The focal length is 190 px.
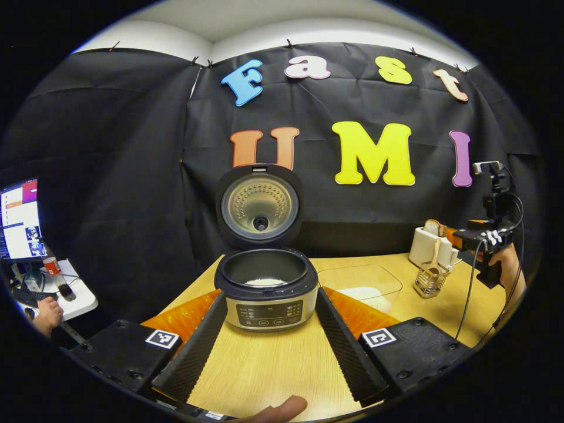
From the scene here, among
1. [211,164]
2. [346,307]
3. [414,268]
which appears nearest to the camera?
[346,307]

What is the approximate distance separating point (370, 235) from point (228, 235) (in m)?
0.553

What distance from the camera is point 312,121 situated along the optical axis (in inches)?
26.83

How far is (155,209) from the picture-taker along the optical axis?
0.734 m

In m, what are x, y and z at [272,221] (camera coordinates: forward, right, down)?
(0.490, -0.024, 0.029)

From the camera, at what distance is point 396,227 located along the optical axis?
65.6cm

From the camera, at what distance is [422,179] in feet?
1.891

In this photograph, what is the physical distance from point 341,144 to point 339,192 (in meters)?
0.217

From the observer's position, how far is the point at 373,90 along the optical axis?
566 millimetres

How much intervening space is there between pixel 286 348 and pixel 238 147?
82.5 centimetres

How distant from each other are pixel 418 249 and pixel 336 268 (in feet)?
1.112

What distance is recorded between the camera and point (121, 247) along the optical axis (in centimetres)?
60.0

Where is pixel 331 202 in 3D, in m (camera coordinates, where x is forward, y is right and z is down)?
(0.712, 0.195, -0.038)

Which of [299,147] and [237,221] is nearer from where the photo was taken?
[237,221]

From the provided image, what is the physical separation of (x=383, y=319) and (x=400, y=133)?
768 mm

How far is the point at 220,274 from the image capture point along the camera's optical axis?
351 mm

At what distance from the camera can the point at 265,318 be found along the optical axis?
0.945 ft

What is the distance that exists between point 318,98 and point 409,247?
823 mm

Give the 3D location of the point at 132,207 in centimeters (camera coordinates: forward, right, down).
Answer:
(64.1, -67.1, -2.1)

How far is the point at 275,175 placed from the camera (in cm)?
41.6

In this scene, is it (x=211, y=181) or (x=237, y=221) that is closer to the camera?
(x=237, y=221)

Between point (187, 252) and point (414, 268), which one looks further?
point (187, 252)

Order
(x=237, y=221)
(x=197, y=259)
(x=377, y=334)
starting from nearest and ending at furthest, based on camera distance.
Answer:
(x=377, y=334), (x=237, y=221), (x=197, y=259)
